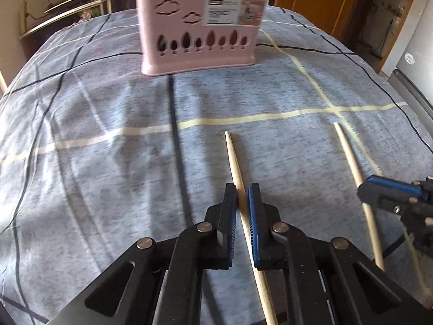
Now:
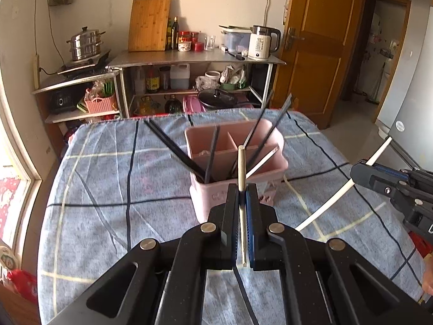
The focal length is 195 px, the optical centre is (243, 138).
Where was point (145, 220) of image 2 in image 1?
[79, 79]
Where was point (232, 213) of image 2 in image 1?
on the gripper
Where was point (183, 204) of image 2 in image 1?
[130, 58]
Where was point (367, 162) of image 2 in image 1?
moved
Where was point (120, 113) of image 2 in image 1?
hidden
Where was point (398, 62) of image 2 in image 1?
[406, 19]
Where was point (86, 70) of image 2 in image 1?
[73, 4]
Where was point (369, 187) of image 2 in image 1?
moved
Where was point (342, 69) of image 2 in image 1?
[347, 8]
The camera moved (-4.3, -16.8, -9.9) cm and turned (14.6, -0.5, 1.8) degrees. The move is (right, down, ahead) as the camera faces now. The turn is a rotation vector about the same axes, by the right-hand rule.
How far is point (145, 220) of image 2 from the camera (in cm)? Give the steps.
Match in image 1: (79, 79)
Lens distortion: too large to triangulate
Depth by eye ≈ 29.0 cm
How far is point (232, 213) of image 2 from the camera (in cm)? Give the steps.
Match in image 1: it moves with the camera, so can't triangulate
Depth by eye ≈ 9.1 cm
